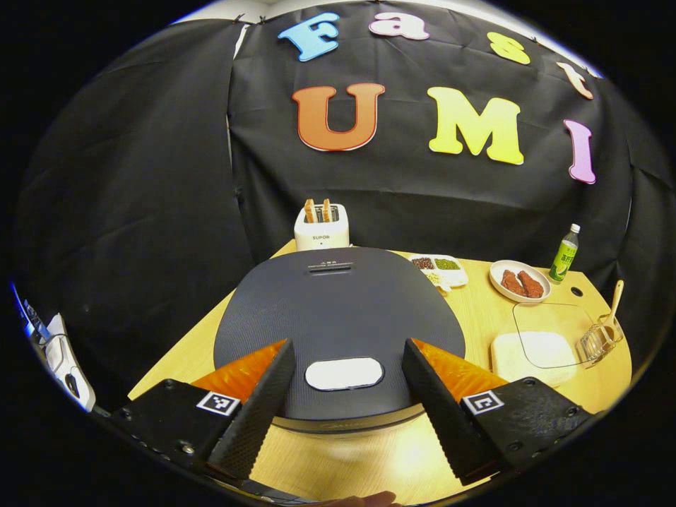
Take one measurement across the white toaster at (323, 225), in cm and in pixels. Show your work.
Physical span ≈ 12.7 cm
Edges: (293, 228), (348, 224)
Span in pixels = sqrt((348 - 293)^2 + (228 - 224)^2) = 55 px
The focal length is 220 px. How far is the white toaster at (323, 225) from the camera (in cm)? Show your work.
Depth = focal length * physical span / span in pixels = 220 * 12.7 / 55 = 50.8 cm
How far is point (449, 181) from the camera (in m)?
0.70
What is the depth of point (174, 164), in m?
0.53
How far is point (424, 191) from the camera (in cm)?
73.1
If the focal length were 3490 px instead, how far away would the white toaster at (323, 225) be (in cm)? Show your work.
Depth = focal length * physical span / span in pixels = 3490 * 12.7 / 55 = 805.9 cm
